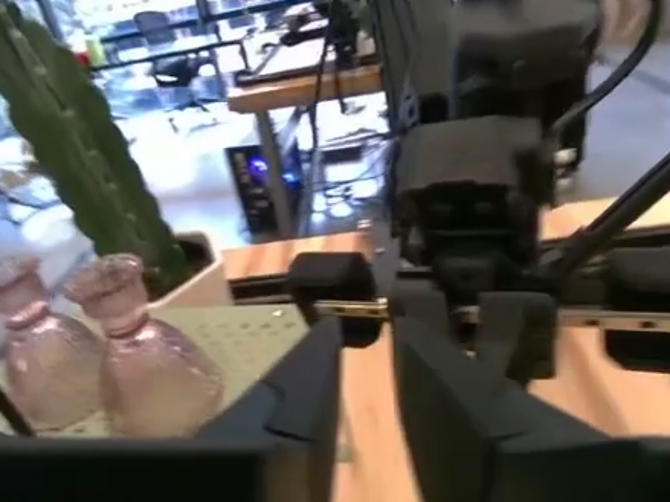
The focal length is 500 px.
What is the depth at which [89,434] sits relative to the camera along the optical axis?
27.6cm

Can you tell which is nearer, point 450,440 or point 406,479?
point 450,440

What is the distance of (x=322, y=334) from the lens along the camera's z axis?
95 millimetres

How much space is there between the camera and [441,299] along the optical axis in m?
0.225

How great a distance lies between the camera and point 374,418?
1.461ft

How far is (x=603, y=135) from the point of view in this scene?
2877 mm

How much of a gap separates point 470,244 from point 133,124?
4.527 m

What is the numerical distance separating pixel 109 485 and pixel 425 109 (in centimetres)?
24.3

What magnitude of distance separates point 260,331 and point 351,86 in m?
1.451

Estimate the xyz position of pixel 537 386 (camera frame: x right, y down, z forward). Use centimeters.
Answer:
(18.2, 12.2, 44.3)

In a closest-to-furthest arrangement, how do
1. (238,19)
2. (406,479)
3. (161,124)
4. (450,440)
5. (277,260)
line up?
(450,440) → (406,479) → (277,260) → (238,19) → (161,124)

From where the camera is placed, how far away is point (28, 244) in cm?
290.4

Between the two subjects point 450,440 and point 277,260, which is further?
point 277,260

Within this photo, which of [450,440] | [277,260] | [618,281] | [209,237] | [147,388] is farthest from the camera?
[277,260]

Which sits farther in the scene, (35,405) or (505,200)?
(35,405)

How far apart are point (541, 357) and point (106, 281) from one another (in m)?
0.203

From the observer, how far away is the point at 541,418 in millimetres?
63

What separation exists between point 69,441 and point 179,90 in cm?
441.9

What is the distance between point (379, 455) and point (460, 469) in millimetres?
370

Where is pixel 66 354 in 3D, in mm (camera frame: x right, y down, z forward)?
(-158, 61, 284)

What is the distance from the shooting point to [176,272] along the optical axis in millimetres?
447

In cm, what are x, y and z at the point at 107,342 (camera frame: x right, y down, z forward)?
(-11.8, 4.8, 25.3)

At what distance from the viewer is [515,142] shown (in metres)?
0.205
